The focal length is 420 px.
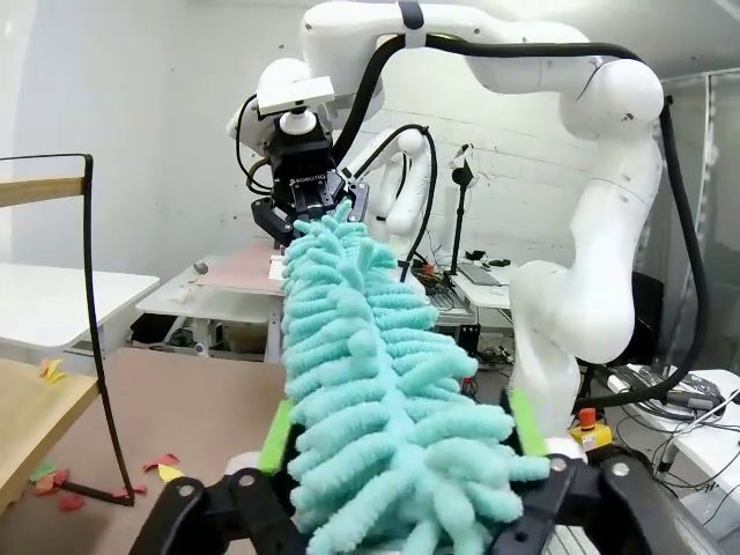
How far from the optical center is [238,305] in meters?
1.80

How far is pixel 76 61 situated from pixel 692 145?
3.88 m

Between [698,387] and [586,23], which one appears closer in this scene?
[698,387]

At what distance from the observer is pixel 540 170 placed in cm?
316.0

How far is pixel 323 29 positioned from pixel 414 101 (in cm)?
276.8

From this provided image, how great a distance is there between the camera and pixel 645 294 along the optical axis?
1.93m

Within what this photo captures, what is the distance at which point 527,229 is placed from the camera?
326.7 centimetres

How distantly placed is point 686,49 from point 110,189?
4.00m

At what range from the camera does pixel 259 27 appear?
257.4cm

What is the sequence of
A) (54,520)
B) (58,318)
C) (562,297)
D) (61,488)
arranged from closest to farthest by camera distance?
(54,520)
(61,488)
(562,297)
(58,318)

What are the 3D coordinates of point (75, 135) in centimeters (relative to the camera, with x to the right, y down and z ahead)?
(-148.7, -80.1, 156.0)

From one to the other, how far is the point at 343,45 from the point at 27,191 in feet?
1.20

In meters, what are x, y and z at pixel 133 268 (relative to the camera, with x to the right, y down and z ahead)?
(-1.644, -0.201, 2.474)

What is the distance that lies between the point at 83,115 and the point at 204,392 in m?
1.87

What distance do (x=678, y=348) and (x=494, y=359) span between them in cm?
138.8

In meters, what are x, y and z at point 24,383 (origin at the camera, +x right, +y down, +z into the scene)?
(-0.318, 0.076, 0.273)

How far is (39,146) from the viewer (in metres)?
1.29

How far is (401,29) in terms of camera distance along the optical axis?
0.42m

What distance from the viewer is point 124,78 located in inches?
73.94

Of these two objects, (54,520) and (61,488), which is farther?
(61,488)

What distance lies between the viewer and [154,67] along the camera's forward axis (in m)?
2.23

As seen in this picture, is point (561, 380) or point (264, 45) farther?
point (264, 45)

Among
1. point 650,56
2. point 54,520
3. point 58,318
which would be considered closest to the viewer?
point 54,520
